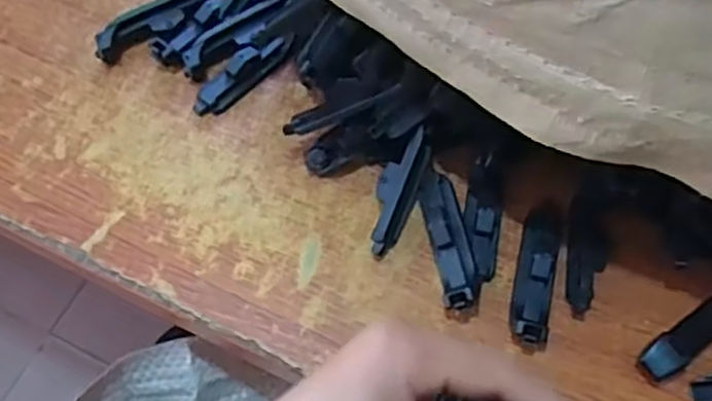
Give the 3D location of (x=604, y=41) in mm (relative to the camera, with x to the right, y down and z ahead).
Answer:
(85, -54, 239)

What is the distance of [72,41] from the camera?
395 millimetres

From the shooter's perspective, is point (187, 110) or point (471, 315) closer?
point (471, 315)

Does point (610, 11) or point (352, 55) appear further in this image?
point (352, 55)

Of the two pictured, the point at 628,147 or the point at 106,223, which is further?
the point at 106,223

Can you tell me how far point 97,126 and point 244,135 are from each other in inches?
3.07

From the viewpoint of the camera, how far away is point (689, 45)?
0.743ft

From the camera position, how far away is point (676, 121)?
0.244 metres

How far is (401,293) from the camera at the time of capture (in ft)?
1.116

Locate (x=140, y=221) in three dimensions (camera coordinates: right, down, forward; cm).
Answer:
(-10.8, 1.1, 35.1)

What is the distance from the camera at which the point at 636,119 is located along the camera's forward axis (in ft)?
0.826

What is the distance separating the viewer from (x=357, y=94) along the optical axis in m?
0.338

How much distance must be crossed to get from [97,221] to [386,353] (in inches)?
7.29

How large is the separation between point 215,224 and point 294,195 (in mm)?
43

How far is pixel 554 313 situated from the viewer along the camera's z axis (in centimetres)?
33.8

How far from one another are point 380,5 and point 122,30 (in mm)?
160

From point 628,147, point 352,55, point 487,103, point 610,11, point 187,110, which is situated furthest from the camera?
point 187,110

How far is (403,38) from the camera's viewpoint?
12.01 inches

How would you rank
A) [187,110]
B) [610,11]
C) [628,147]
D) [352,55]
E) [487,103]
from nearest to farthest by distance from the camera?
1. [610,11]
2. [628,147]
3. [487,103]
4. [352,55]
5. [187,110]

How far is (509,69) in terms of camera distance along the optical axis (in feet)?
0.891

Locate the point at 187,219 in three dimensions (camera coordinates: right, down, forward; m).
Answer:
(-0.084, 0.010, 0.353)

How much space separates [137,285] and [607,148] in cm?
22.1

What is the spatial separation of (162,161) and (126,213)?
3.3cm
